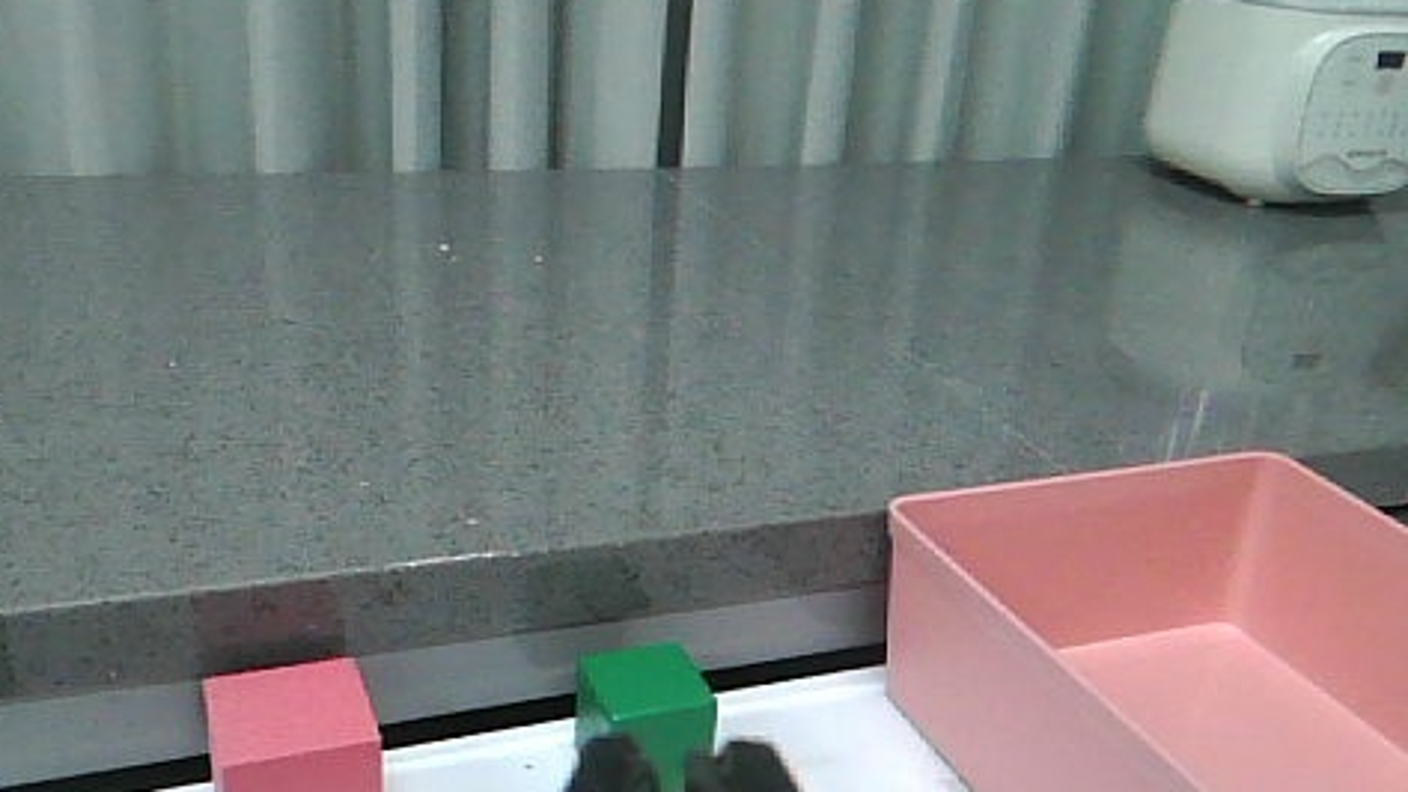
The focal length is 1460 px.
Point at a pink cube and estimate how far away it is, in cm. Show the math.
Location: (293, 727)
Endpoints: (214, 785), (379, 760)
Size in pixels = √((379 - 214)² + (785 - 760)²) = 167 px
Real size ≈ 6.0 cm
Distance = focal length × real size / size in pixels = 1460 × 6.0 / 167 = 52.5 cm
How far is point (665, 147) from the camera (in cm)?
122.7
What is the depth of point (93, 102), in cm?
103.8
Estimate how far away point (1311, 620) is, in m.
0.749
